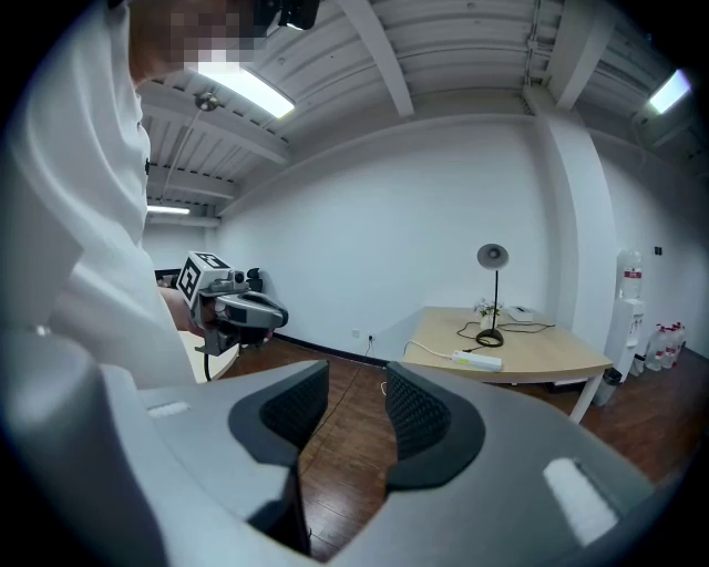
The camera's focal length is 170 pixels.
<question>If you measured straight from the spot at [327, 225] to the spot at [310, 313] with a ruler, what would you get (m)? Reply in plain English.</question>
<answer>Somewhere around 1.17 meters.</answer>
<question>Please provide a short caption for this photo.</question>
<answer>A gripper's view of a room with a desk and lamp</answer>
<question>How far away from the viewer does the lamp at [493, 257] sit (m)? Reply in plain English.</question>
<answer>About 0.65 meters from the camera.</answer>
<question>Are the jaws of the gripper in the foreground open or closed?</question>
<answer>Open</answer>
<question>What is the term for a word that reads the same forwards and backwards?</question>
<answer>A word that reads the same forwards and backwards is called a palindrome.</answer>
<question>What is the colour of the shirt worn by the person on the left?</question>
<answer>White</answer>
